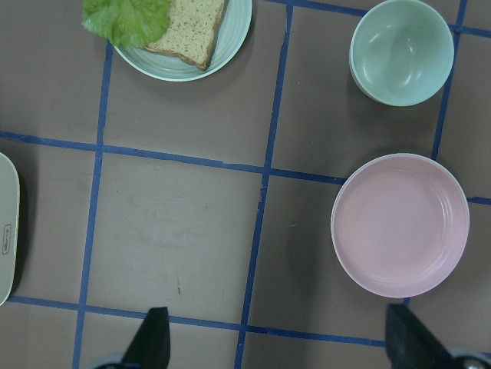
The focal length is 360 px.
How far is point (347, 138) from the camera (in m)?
0.521
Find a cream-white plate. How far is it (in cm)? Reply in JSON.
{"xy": [167, 68], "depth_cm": 49.7}
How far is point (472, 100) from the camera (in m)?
0.522
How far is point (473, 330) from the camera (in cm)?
55.3
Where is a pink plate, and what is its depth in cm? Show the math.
Location: (400, 219)
Endpoints: (385, 296), (413, 154)
Size in the image = sqrt((413 - 385)^2 + (296 - 154)^2) = 145 px
Actual size: about 20.6 cm
Depth = focal length * actual size / size in the image = 360 * 20.6 / 145 = 51.1 cm
